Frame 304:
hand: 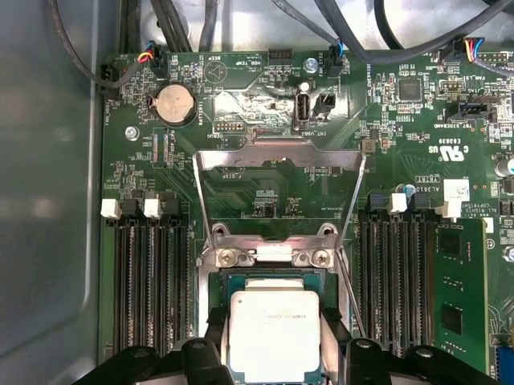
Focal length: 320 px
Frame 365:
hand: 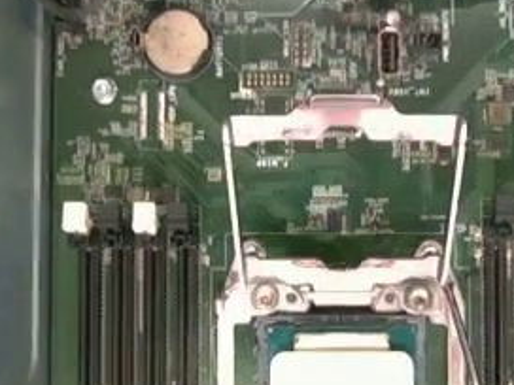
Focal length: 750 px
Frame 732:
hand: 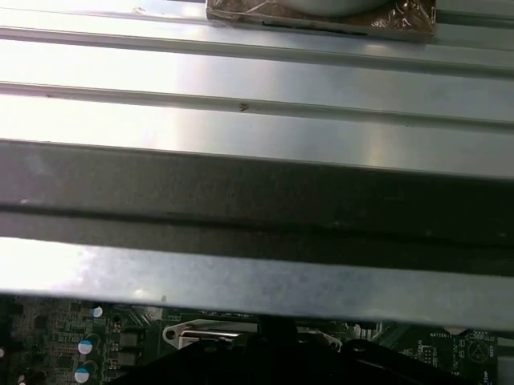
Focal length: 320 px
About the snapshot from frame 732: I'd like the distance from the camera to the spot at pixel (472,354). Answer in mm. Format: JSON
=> {"answer_mm": 184}
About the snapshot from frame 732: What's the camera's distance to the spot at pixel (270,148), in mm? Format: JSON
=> {"answer_mm": 219}
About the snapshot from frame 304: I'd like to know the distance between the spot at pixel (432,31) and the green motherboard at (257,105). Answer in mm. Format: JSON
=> {"answer_mm": 111}
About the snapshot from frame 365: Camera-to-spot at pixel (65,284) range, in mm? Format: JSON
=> {"answer_mm": 238}
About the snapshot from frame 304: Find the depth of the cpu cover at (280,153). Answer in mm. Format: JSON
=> {"answer_mm": 163}
